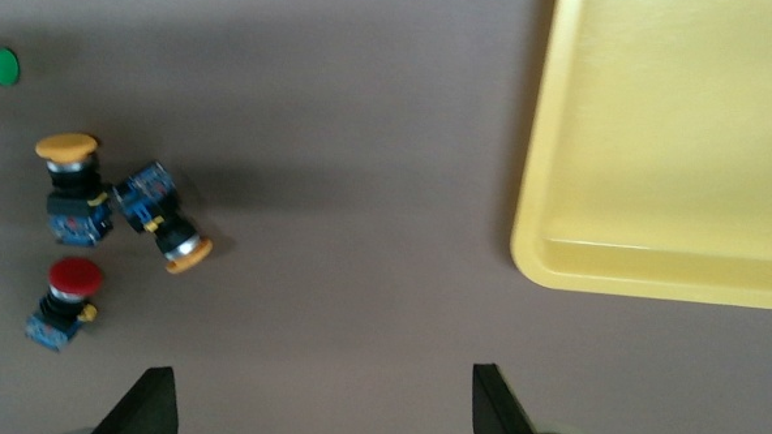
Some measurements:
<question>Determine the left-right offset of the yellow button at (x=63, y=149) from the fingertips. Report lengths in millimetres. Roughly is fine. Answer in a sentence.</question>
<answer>It's 191 millimetres left.</answer>
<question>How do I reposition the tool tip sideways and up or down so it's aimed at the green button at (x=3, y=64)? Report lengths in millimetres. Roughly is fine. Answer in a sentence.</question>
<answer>I'd say 230 millimetres left and 125 millimetres up.</answer>
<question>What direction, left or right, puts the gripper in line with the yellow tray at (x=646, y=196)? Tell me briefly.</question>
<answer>From what I can see, right.</answer>
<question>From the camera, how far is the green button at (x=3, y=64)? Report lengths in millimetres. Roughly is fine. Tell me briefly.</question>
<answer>Roughly 343 millimetres from the viewpoint.</answer>
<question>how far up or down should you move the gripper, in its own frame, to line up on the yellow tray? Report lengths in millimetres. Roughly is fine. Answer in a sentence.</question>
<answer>Move 34 millimetres up.</answer>
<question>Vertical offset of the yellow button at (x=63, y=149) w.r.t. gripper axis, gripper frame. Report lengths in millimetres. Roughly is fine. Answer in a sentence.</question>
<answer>Jog 67 millimetres up.</answer>
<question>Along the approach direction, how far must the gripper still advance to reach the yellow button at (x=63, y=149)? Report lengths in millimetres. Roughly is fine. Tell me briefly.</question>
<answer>Around 194 millimetres forward.</answer>
